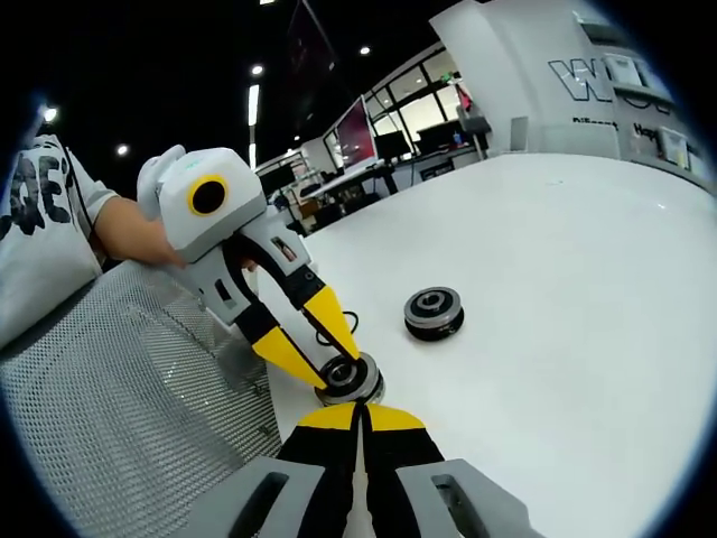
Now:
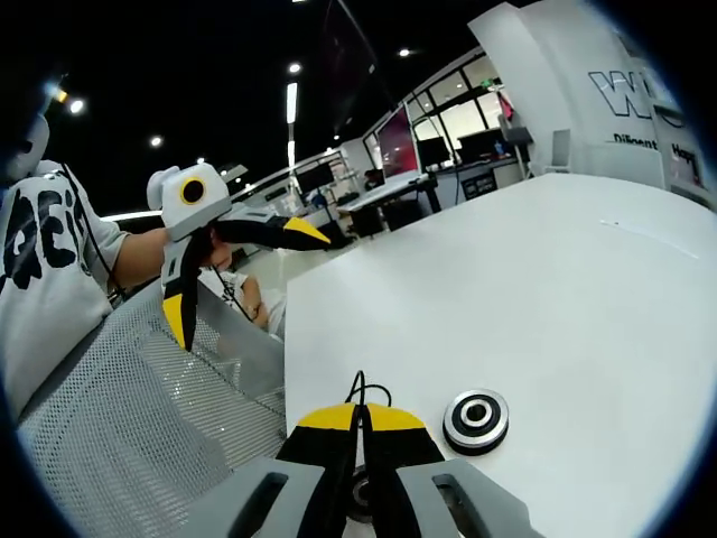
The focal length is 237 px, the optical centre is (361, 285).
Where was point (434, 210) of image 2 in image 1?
[392, 192]
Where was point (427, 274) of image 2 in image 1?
[384, 235]
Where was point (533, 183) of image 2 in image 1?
[490, 162]
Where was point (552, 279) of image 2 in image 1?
[496, 222]
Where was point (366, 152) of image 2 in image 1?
[327, 152]
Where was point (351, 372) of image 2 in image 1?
hidden
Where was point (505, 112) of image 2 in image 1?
[463, 103]
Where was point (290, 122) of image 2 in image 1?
[251, 125]
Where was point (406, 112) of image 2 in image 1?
[362, 105]
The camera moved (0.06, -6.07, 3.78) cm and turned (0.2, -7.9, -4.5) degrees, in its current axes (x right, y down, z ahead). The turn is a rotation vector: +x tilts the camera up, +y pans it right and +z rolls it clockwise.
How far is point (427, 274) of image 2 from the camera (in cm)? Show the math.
Match in image 1: (384, 235)
Lens distortion: small
With the camera's turn undone = (384, 235) rotated by (-0.2, 7.9, 4.5) degrees = (422, 238)
Parallax in y = 238 - 274 = -36 px
Pixels from centre = 238 - 285 = -47 px
Depth = (focal length * move down - pixels from centre * move ahead) / parallax = (237 * (-6.07) - (-47) * 3.78) / (-36) = (-1438.59 - (-177.66)) / (-36) = -1260.93 / (-36) = 35.0 cm
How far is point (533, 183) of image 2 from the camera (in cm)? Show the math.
Match in image 1: (490, 162)
Lens distortion: too large to triangulate
Depth by eye ~ 63.3 cm
